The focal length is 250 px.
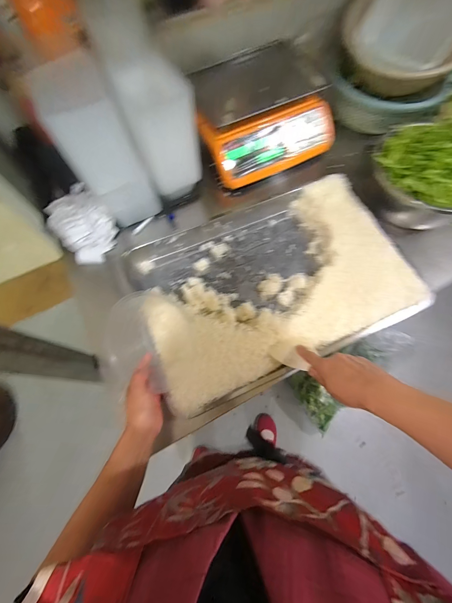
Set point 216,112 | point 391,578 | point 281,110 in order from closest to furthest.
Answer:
point 391,578, point 281,110, point 216,112

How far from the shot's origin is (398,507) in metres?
1.076

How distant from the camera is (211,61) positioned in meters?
0.712

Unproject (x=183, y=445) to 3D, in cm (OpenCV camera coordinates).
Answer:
(-20.4, 68.9, 120.7)

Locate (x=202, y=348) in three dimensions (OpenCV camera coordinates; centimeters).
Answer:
(-4.6, 9.2, 49.2)

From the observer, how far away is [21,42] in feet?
1.747

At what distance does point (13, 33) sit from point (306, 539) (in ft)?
3.093

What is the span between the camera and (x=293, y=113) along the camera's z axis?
2.206 feet

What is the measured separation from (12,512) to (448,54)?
2426 millimetres

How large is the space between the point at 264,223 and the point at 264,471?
0.555 metres

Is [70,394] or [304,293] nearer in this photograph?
[304,293]

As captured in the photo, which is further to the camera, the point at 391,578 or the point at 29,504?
the point at 29,504

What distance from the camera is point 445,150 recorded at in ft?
1.707

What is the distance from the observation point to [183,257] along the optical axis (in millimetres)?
622

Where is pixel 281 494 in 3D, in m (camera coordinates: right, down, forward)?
(0.047, 0.166, 0.216)

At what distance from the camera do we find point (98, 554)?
190 mm

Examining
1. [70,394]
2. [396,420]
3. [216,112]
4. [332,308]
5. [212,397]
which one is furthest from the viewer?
[70,394]

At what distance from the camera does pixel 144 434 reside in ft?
1.268

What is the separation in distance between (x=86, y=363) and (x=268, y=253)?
1.557 feet

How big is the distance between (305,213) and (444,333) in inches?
57.82

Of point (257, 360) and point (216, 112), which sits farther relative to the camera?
point (216, 112)

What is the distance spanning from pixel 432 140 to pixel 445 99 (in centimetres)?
32.6

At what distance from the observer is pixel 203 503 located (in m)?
0.216
